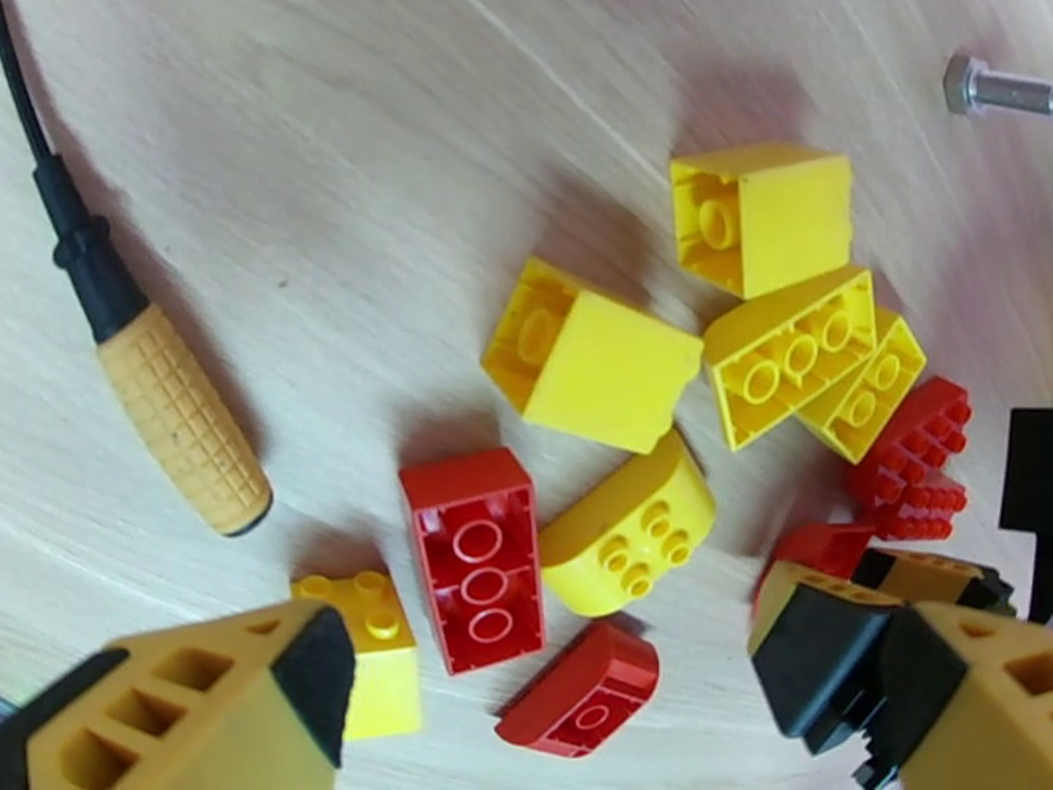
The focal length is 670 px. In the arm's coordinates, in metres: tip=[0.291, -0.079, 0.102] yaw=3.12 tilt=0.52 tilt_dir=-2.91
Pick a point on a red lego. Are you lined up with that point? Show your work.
Red lego: at (473, 523)
Where the gripper would land: (438, 396)
Gap right in the image ≈ 0.000 m
Gap up in the image ≈ -0.026 m
Image right, in the arm's axes = (cos(yaw), sin(yaw)) = (cos(3.12), sin(3.12)) = (-1.000, 0.022)
Image up, in the arm's axes = (-sin(yaw), cos(yaw)) = (-0.022, -1.000)
Move = gap right * image right + gap up * image up = 0.000 * (-1.000, 0.022) + (-0.026) * (-0.022, -1.000) = (0.001, 0.026) m
Target = tip + move = (0.291, -0.079) + (0.001, 0.026) = (0.292, -0.053) m
Distance to move = sqrt(0.001^2 + 0.026^2) = 0.026 m
Lined up (within 0.02 m)? 0.026 >= 0.02, so no
